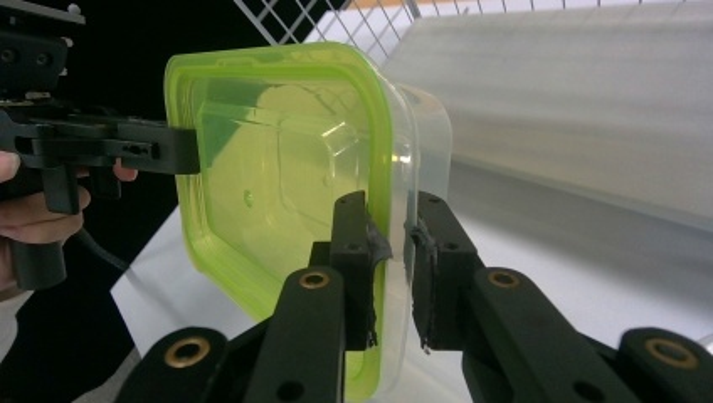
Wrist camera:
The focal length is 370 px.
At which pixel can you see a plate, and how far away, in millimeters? no plate visible
